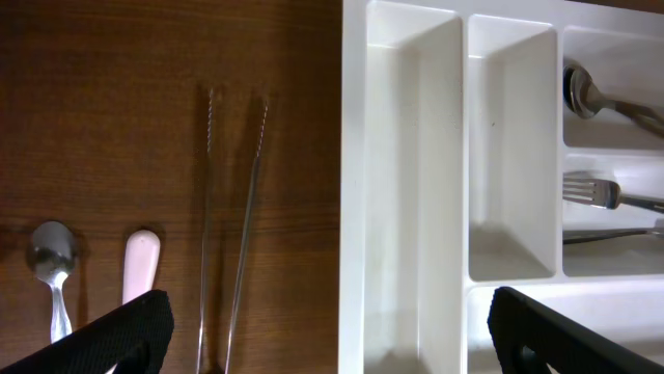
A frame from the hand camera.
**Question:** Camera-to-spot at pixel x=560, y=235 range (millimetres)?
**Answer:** Roughly 260 mm from the viewpoint.

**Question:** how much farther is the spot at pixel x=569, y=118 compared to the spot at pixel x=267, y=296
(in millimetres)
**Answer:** Roughly 52 mm.

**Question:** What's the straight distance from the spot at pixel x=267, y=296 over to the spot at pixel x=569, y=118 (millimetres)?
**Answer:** Somewhere around 314 mm.

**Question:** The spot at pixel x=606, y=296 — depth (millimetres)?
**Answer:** Estimated at 322 mm.

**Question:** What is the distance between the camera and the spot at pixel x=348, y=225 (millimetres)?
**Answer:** It's roughly 222 mm from the lens.

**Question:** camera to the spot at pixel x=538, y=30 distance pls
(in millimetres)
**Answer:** I'd estimate 263 mm.

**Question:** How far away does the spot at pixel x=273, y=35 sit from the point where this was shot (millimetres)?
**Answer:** It's 265 mm away.

